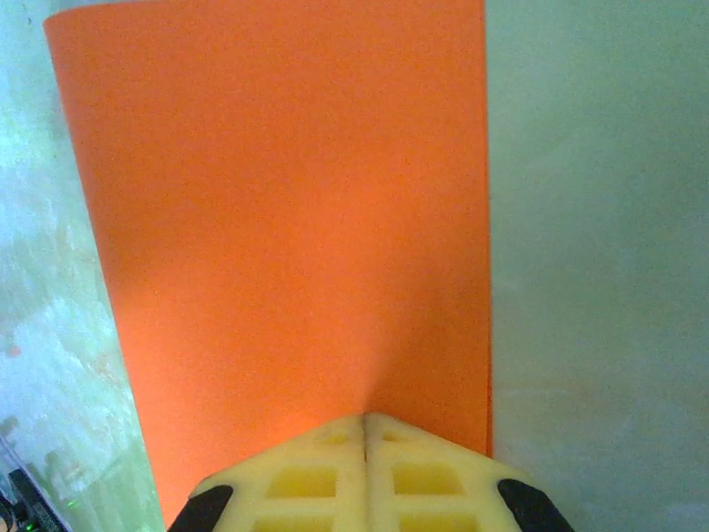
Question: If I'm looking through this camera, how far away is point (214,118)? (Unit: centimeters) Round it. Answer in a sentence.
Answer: Point (214,118) sits 10cm from the camera.

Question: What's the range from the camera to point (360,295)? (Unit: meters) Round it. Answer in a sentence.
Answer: Along the camera's viewing axis, point (360,295) is 0.08m out.

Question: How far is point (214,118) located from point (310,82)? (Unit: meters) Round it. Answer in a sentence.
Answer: A string stretched from point (214,118) to point (310,82) would measure 0.03m.

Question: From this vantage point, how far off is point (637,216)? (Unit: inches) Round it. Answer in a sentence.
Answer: In camera coordinates, point (637,216) has a depth of 2in.

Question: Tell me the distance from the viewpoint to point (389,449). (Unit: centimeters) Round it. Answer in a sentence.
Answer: Point (389,449) appears at a camera distance of 7cm.

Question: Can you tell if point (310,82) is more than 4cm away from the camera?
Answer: yes

